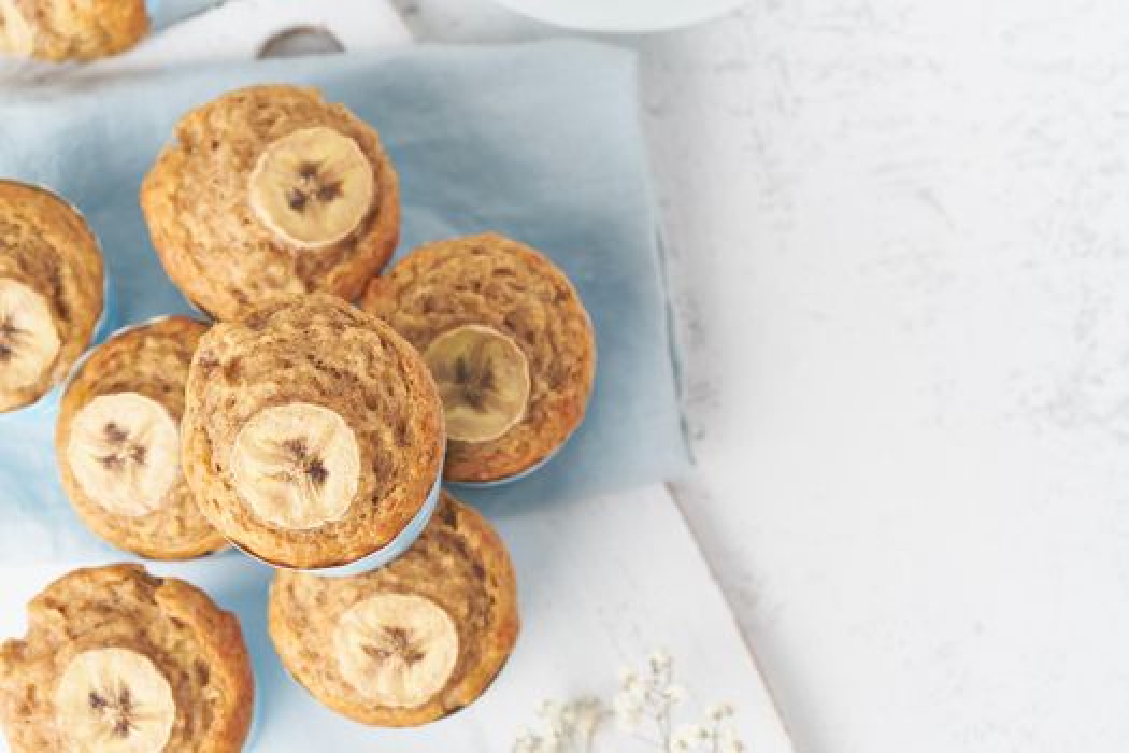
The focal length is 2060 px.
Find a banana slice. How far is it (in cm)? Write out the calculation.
Location: (297, 465)
Edge pixels: (235, 437), (355, 493)
Size in the image = sqrt((355 - 235)**2 + (493 - 437)**2) = 132 px
Real size ~ 3.3 cm
Depth = focal length * real size / size in the image = 2060 * 3.3 / 132 = 51.5 cm
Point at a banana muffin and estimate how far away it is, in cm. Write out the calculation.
Location: (310, 431)
Edge pixels: (265, 304), (355, 560)
Size in the image = sqrt((355 - 265)**2 + (560 - 304)**2) = 271 px
Real size ~ 6.8 cm
Depth = focal length * real size / size in the image = 2060 * 6.8 / 271 = 51.7 cm
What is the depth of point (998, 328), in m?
0.672
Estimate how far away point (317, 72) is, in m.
0.641
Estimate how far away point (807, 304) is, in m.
0.672
